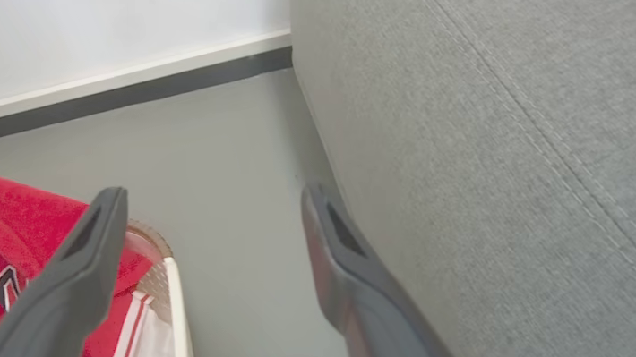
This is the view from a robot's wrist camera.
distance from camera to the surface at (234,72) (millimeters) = 717
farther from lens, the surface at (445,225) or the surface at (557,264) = surface at (445,225)
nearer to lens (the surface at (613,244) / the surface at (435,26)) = surface at (613,244)
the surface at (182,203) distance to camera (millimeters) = 587
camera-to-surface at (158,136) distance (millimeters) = 663
